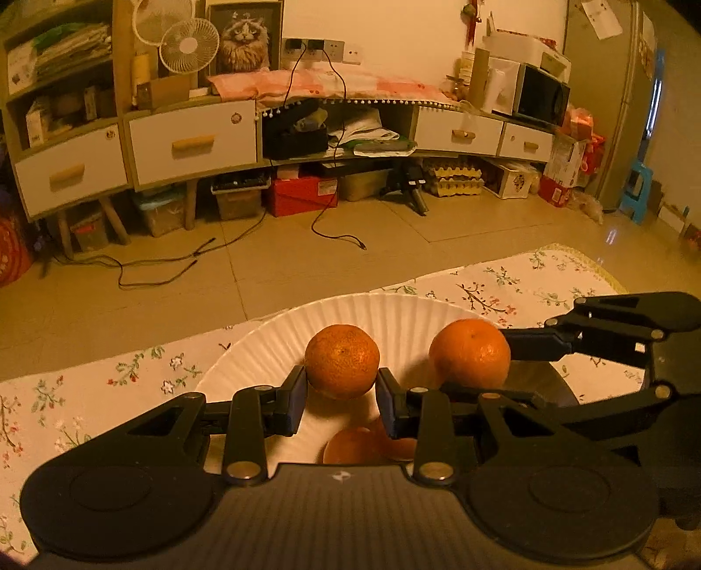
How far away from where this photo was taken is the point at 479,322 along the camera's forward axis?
0.505ft

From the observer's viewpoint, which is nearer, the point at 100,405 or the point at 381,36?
the point at 100,405

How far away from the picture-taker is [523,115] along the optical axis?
1.097 metres

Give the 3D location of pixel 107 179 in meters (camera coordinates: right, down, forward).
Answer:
(-0.653, -0.338, 0.698)

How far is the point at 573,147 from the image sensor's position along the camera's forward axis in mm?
1214

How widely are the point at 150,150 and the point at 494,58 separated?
1341 millimetres

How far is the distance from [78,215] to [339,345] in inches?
40.98

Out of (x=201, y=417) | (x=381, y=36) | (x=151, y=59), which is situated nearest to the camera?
(x=201, y=417)

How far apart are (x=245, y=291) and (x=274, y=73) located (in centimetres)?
67.8

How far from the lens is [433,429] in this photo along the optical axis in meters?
0.078

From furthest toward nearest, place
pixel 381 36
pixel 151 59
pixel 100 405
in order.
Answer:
1. pixel 381 36
2. pixel 151 59
3. pixel 100 405

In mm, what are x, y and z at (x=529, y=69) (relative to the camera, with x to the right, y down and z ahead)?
(784, -963, 932)

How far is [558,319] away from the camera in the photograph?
0.474ft

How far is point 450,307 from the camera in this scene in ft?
0.643

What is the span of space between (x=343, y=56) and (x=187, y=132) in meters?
0.679

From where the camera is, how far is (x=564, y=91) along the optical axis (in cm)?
106.0

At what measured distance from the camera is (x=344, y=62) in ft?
3.281

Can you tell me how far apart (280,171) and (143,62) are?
1.942ft

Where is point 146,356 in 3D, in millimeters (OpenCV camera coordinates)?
(-133, 38, 192)

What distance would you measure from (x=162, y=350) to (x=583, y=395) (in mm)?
309

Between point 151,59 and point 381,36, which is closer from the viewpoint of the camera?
point 151,59

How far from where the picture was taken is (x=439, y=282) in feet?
0.904

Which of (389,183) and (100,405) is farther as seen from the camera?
(389,183)
